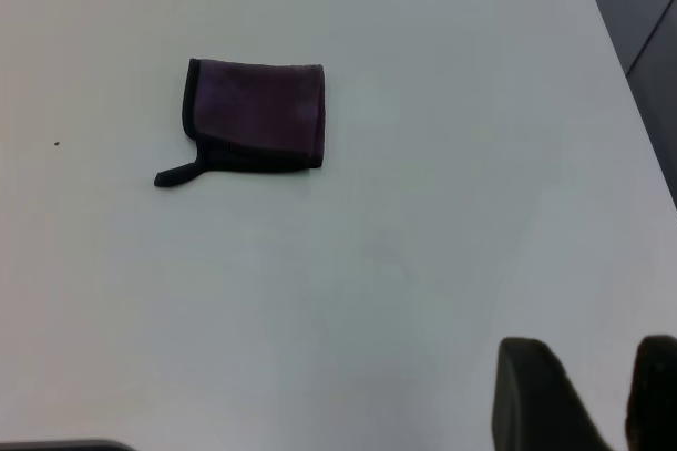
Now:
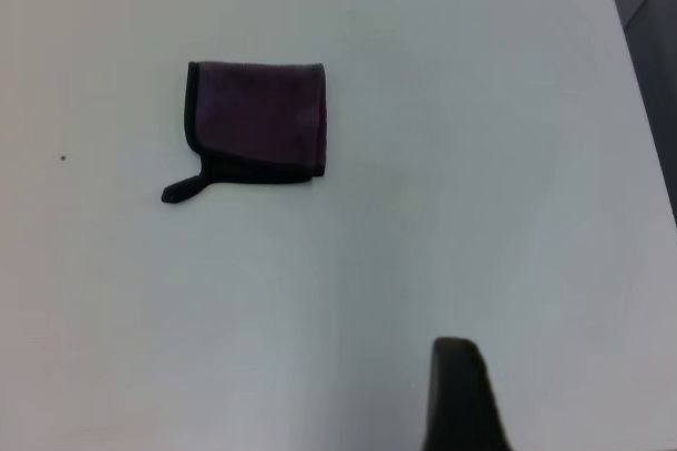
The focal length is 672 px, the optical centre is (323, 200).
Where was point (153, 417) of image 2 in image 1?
[131, 399]
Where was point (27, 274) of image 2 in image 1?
[8, 251]
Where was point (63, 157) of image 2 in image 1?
[57, 142]
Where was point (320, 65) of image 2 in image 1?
[319, 66]
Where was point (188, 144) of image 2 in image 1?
[185, 132]
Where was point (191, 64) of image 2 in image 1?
[192, 61]
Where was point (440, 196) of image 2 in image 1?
[440, 189]
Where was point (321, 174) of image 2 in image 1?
[319, 166]
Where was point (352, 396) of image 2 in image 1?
[350, 382]
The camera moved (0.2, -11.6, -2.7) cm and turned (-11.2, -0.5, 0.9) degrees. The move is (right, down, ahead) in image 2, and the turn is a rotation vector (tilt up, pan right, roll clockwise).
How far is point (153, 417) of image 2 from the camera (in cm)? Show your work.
In image 1: (131, 399)
Lens distortion: small
With the camera's turn undone = (131, 399) rotated by (11.2, 0.5, -0.9) degrees = (146, 265)
Parallax in y = 265 - 417 = -152 px
Pixels from centre = 265 - 200 = 65 px
Depth = (focal length * move down - pixels from centre * move ahead) / parallax = (672 * (-11.6) - 65 * (-2.7)) / (-152) = (-7795.2 - (-175.5)) / (-152) = -7619.7 / (-152) = 50.1 cm
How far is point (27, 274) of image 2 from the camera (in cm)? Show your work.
In image 1: (8, 251)
Lens distortion: small
With the camera's turn undone = (8, 251) rotated by (11.2, 0.5, -0.9) degrees = (14, 124)
Parallax in y = 124 - 274 = -150 px
Pixels from centre = 124 - 200 = -76 px
Depth = (focal length * move down - pixels from centre * move ahead) / parallax = (672 * (-11.6) - (-76) * (-2.7)) / (-150) = (-7795.2 - 205.2) / (-150) = -8000.4 / (-150) = 53.3 cm
